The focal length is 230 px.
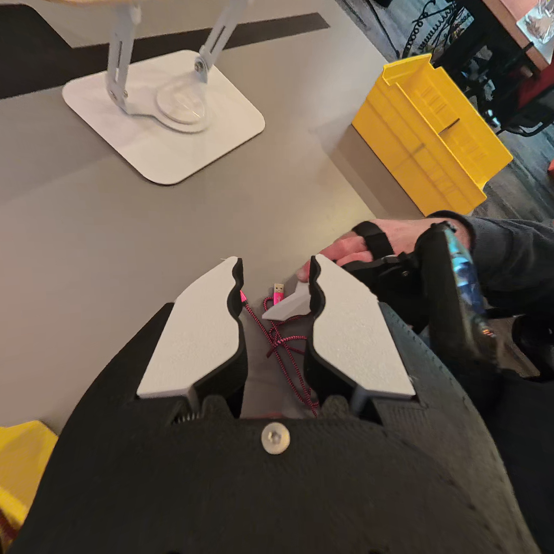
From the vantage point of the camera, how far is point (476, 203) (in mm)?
403

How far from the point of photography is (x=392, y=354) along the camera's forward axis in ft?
0.233

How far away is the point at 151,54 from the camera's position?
0.340 m

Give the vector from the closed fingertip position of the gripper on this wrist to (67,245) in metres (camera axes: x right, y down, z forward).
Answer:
(-0.210, -0.021, 0.090)

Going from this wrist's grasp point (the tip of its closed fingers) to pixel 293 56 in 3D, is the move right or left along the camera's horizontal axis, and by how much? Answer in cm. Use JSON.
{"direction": "right", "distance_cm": 3.4}

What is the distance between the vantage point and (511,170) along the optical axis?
103.93 inches

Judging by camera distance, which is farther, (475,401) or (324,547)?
(475,401)

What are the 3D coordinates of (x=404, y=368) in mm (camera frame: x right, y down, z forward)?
(37, 26, 67)

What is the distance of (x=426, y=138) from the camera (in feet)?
1.329

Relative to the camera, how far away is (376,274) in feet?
0.687

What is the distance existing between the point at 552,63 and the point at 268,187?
252.5cm

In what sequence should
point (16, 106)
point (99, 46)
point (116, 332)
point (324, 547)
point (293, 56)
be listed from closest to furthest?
1. point (324, 547)
2. point (116, 332)
3. point (16, 106)
4. point (99, 46)
5. point (293, 56)

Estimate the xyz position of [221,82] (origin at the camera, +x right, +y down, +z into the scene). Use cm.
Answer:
(-8.9, -31.0, 37.1)

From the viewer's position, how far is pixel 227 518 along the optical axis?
0.039 metres

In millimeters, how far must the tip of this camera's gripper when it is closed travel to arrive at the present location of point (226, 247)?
169

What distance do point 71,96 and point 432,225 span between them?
42.1cm

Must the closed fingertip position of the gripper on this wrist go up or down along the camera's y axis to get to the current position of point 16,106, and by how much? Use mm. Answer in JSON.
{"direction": "up", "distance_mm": 174}

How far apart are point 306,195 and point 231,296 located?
31.9cm

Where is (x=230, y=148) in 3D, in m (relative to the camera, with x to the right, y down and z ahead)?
(-0.069, -0.189, 0.340)

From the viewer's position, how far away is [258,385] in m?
0.262

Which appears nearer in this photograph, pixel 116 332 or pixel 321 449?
pixel 321 449

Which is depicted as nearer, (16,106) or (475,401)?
(16,106)

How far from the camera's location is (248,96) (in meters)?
0.391

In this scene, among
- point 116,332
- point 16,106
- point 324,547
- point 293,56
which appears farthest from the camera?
point 293,56

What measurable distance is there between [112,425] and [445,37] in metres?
3.854

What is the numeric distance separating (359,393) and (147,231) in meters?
0.279

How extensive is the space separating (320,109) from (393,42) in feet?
10.143
